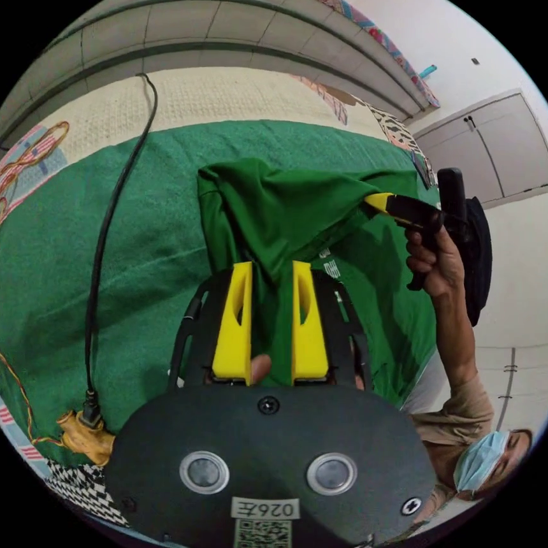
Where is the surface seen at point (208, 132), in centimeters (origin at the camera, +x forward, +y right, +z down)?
(22.2, -10.6, -22.6)

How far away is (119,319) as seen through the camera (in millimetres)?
177

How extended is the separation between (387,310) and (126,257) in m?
0.526

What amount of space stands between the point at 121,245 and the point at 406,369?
2.571 ft

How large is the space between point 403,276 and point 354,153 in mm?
366

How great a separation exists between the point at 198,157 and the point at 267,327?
0.268 metres

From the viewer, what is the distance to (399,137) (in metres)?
0.645

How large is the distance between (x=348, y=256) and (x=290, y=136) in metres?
0.268

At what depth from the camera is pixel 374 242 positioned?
1.261 ft

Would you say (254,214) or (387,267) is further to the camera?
(387,267)

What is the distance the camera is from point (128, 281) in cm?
17.7

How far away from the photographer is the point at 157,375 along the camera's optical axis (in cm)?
19.1

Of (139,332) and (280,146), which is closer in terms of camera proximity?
(139,332)

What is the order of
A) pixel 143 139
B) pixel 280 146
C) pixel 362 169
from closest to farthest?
pixel 143 139 → pixel 280 146 → pixel 362 169

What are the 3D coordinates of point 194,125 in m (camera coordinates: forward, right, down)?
(0.215, -0.133, -0.244)

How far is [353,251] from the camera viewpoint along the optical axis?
348 mm

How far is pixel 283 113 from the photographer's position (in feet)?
1.025

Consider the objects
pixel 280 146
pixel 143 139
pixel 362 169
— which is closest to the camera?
pixel 143 139

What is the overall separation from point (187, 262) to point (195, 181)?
0.110m

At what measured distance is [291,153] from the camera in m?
0.283

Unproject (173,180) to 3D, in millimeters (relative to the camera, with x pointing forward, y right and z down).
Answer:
(195, -133, -122)

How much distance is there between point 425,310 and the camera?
0.519 m
